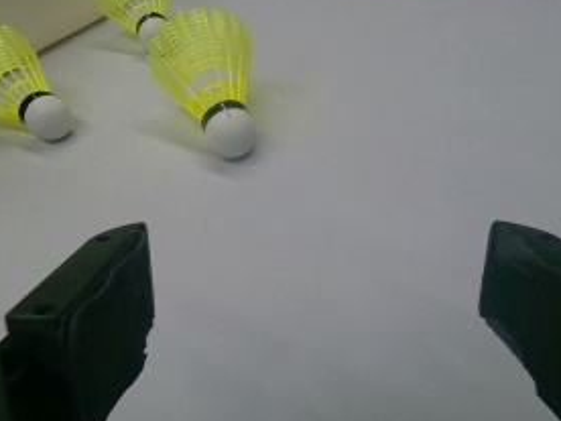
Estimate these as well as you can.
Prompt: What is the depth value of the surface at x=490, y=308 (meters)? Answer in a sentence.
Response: From the lens, the surface at x=490, y=308 is about 0.093 m away.

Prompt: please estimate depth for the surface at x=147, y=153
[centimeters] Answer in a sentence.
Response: The distance between the lens and the surface at x=147, y=153 is 25.8 cm.

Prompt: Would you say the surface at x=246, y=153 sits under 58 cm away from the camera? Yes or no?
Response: Yes.

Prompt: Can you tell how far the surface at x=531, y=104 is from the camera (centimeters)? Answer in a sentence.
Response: The surface at x=531, y=104 lies at roughly 24.8 cm from the camera.

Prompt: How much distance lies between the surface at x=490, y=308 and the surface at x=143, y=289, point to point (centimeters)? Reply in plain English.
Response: Straight-line distance, the surface at x=490, y=308 to the surface at x=143, y=289: 7.2 cm.

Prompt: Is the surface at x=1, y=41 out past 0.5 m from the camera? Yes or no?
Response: No.

